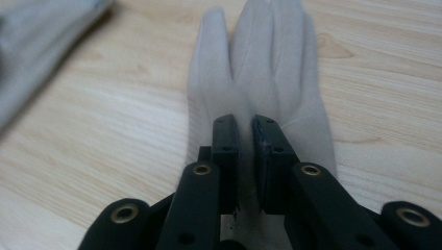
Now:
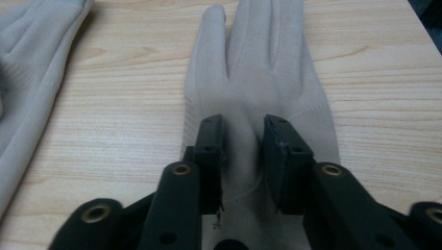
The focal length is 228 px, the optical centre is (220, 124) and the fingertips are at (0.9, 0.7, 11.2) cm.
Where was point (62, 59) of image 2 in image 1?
[54, 57]
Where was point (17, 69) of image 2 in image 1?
[11, 58]
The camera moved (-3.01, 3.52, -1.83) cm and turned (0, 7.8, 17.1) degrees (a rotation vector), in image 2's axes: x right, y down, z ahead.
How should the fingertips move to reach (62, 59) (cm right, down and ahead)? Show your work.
In image 1: (54, 57)
Lens distortion: small
Without the rotation = (54, 57) rotated by (0, -7.8, -17.1) degrees = (-14, 112)
Shift in x = -14 - 62 = -76 px
Pixels from centre = -14 - 220 = -234 px
Depth = (focal length · move right - pixels from centre · move ahead) / shift = (228 · (-3.01) - (-234) · (-1.83)) / (-76) = (-686.28 - 428.22) / (-76) = -1114.5 / (-76) = 14.7 cm
Right of the camera ≈ -10.4 cm
Down from the camera ≈ -4.2 cm
From the fingertips = (right, down, depth) - fingertips = (-10.4, -4.2, 14.7) - (0.9, 0.7, 11.2) = (-11.3, -4.9, 3.5) cm
Between the fingers? no
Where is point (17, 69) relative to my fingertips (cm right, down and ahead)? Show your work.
In image 1: (11, 58)
Lens distortion: small
Without the rotation = (11, 58) rotated by (0, -7.8, -17.1) degrees = (-67, 127)
Shift in x = -67 - 17 = -84 px
Pixels from centre = -67 - 220 = -287 px
Depth = (focal length · move right - pixels from centre · move ahead) / shift = (228 · (-3.01) - (-287) · (-1.83)) / (-84) = (-686.28 - 525.21) / (-84) = -1211.49 / (-84) = 14.4 cm
Right of the camera ≈ -13.0 cm
Down from the camera ≈ -3.6 cm
From the fingertips = (right, down, depth) - fingertips = (-13.0, -3.6, 14.4) - (0.9, 0.7, 11.2) = (-13.9, -4.3, 3.2) cm
Between the fingers? no
